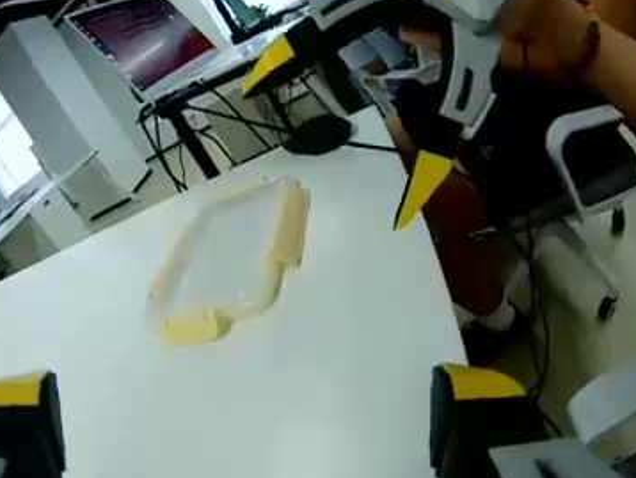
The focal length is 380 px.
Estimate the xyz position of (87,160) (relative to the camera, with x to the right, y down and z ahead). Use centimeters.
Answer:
(-229.9, -76.7, 320.3)

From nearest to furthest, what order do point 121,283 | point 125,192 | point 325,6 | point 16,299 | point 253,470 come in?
1. point 253,470
2. point 325,6
3. point 121,283
4. point 16,299
5. point 125,192

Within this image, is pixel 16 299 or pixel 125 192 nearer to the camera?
pixel 16 299

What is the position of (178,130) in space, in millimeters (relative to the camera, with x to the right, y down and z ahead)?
(-307, -242, 769)

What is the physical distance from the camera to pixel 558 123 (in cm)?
51.3

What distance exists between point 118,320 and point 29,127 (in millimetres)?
4307

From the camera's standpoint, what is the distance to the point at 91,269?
1.678 feet

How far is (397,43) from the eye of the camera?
0.971 m

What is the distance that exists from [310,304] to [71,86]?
14.202 ft

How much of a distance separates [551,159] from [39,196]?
3.193m

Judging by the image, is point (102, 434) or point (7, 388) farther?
point (102, 434)

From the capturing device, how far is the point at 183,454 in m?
0.194

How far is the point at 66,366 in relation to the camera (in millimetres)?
319

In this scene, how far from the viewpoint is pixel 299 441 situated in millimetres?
178

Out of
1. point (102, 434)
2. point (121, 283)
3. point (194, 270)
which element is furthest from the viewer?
point (121, 283)

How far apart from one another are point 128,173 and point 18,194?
2128 millimetres

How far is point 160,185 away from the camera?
11.886 feet

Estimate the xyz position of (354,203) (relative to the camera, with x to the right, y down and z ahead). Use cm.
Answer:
(3.3, -3.1, 33.4)

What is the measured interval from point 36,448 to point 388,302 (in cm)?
20.3

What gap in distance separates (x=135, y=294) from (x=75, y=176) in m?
3.850

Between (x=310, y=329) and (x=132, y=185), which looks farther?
(x=132, y=185)

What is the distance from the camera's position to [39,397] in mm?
74

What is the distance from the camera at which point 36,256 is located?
92.98 inches
